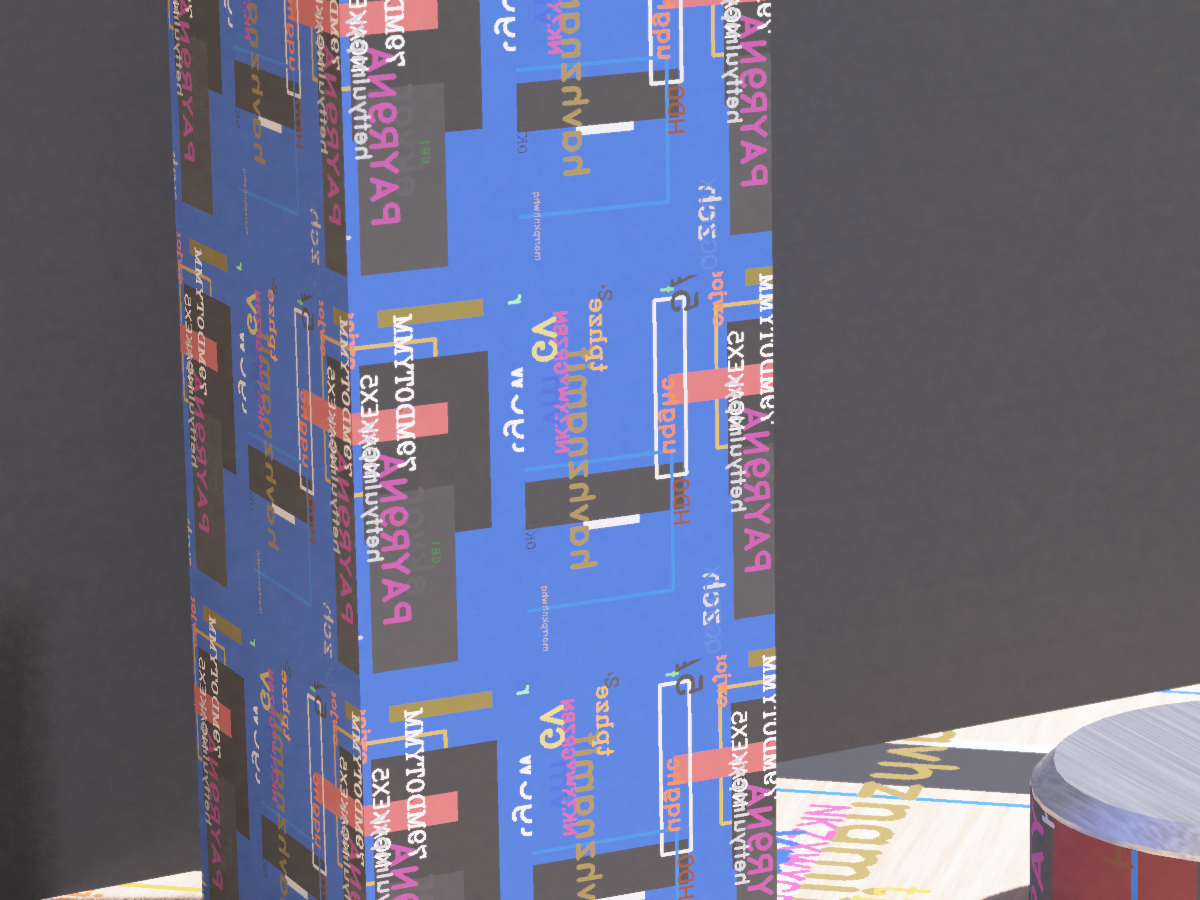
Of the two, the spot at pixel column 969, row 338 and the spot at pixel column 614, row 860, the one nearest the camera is the spot at pixel column 614, row 860.
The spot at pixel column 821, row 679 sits 36.2 inches from the camera.
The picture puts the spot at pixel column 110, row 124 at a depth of 32.2 inches.
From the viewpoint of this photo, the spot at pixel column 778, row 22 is 34.7 inches away.
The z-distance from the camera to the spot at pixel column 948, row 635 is 36.7 inches.
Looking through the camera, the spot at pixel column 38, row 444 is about 32.5 inches away.
